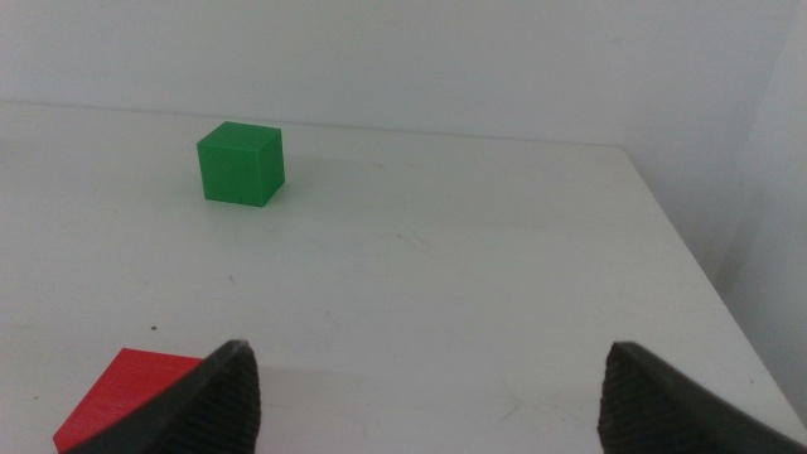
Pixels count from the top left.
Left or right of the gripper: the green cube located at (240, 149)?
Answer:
Left
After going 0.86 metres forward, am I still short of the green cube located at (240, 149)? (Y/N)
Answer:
N
